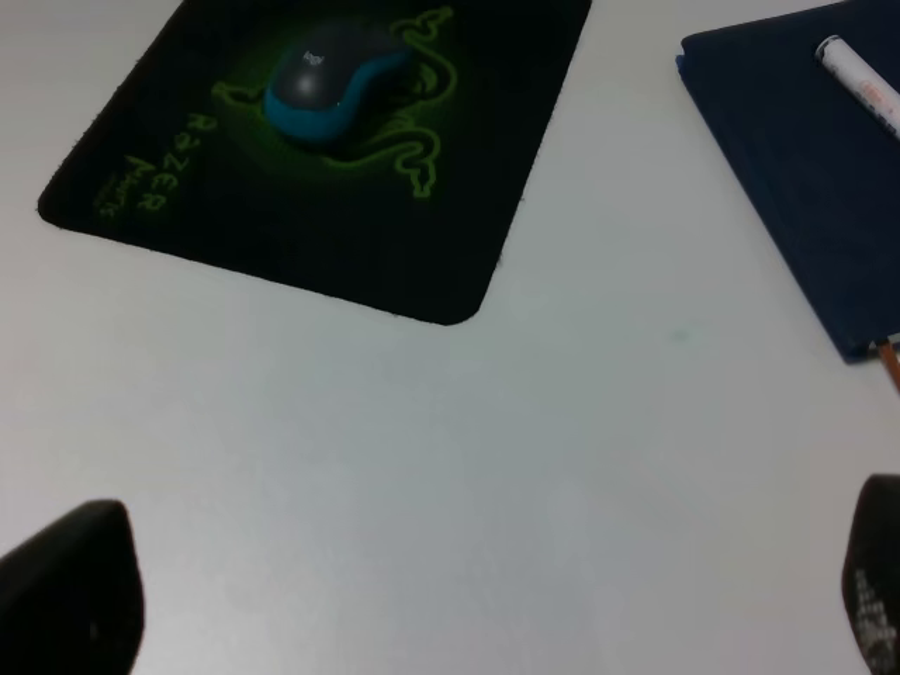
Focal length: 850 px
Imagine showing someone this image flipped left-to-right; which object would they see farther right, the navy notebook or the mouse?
the mouse

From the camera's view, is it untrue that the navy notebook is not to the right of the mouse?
yes

